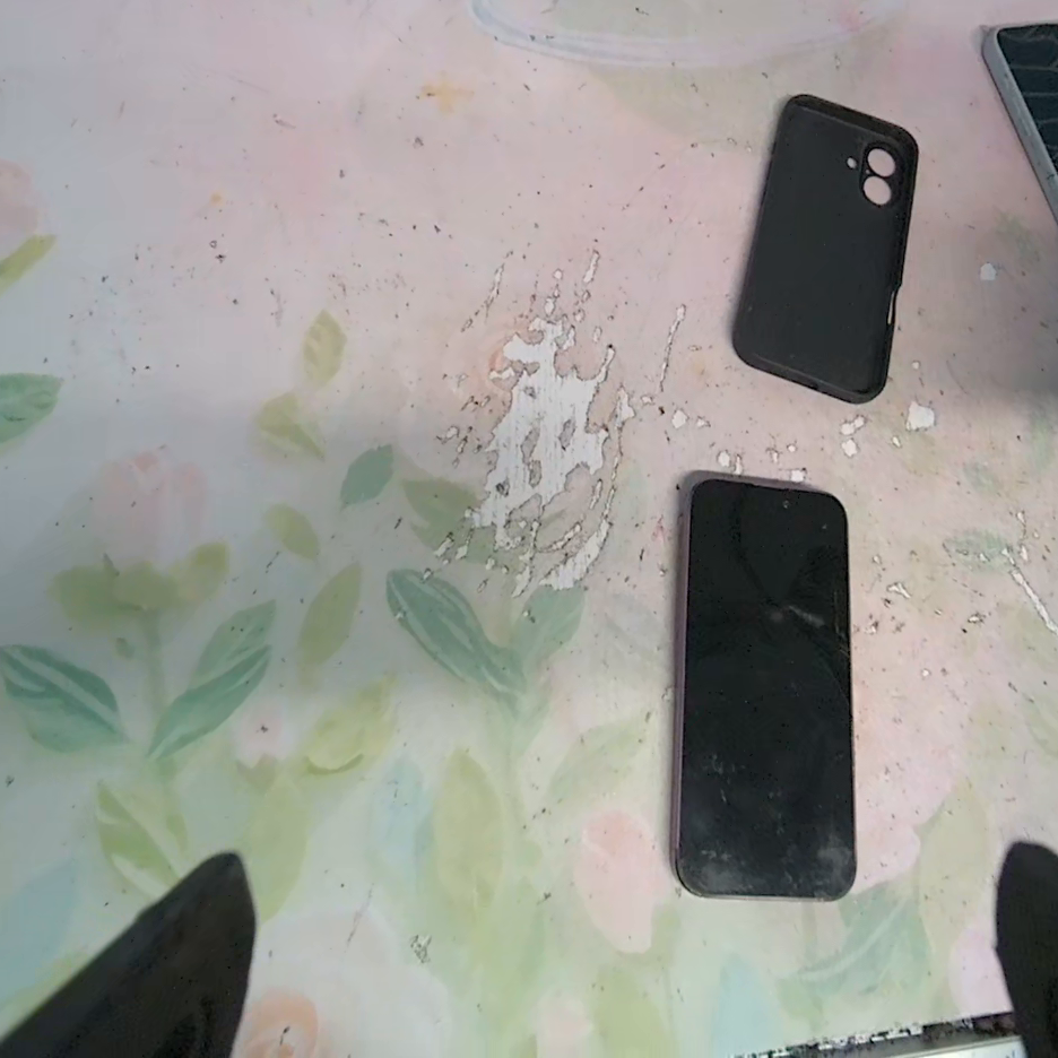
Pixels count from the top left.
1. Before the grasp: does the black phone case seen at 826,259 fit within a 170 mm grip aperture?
yep
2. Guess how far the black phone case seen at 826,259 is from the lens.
37.2 cm
